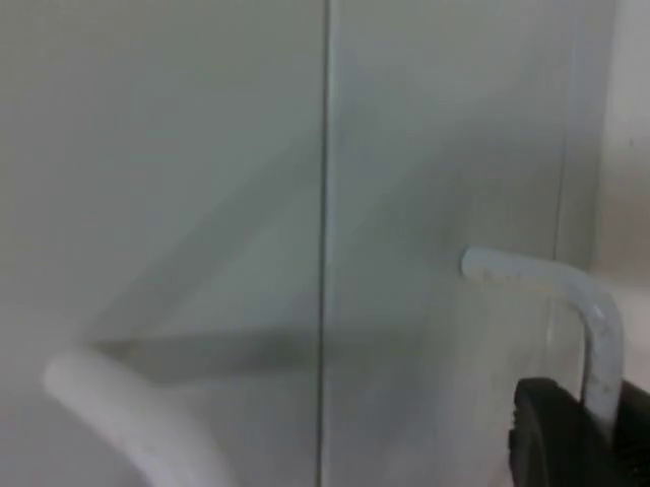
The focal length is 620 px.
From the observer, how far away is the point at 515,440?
12.1 centimetres

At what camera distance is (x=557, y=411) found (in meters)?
0.103

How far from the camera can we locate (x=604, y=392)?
0.111m

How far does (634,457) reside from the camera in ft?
0.337

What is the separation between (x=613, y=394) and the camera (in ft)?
0.360

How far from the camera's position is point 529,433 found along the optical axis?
4.25 inches

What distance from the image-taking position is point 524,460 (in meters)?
0.113
